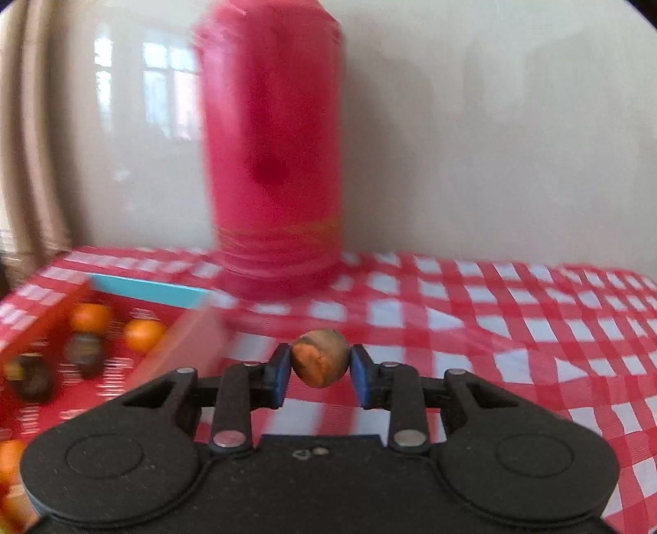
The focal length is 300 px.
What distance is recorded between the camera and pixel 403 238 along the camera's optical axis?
16.00 inches

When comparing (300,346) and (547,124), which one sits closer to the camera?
(300,346)

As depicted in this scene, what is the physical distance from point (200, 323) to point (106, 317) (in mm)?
120

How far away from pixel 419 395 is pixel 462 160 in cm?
35.9

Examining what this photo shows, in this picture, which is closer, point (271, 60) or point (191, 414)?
point (191, 414)

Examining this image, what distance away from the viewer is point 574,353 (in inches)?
7.62

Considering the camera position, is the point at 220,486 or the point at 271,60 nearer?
the point at 220,486

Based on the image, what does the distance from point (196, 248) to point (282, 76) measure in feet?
1.125

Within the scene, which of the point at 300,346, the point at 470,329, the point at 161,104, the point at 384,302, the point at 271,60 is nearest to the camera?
the point at 300,346

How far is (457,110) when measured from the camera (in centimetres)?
31.4

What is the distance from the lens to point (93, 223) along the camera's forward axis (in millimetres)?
502

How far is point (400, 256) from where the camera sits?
0.374 meters

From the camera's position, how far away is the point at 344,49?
30.4 centimetres

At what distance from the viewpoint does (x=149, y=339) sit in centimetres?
22.2

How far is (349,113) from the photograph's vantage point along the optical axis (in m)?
0.345

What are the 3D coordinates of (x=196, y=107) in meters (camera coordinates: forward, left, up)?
(0.370, 0.181, 0.251)

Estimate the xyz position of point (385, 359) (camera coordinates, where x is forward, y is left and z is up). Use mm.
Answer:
(223, -49, -61)

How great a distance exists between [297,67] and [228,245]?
0.182m

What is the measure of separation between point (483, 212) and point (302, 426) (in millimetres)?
351

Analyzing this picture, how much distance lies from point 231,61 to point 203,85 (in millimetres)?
47

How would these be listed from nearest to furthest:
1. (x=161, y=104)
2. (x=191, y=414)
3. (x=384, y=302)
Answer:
(x=191, y=414) → (x=384, y=302) → (x=161, y=104)

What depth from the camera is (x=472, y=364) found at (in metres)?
0.206

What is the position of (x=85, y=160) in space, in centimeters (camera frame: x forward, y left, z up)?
(44.0, 46.6, 23.5)
